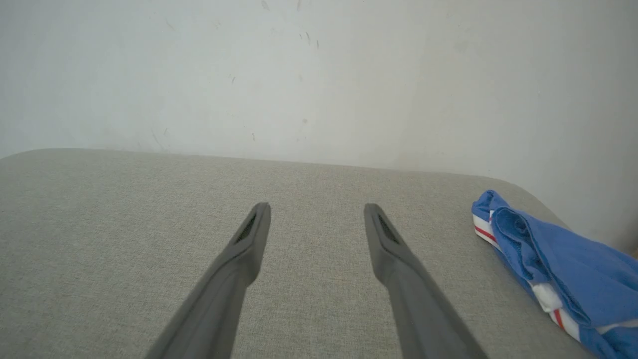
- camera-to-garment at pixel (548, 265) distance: 21.3 centimetres.
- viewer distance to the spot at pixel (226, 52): 49.8 centimetres.
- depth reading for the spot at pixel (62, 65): 54.8 centimetres.
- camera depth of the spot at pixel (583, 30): 39.6 centimetres.
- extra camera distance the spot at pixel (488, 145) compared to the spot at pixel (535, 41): 11.7 centimetres.
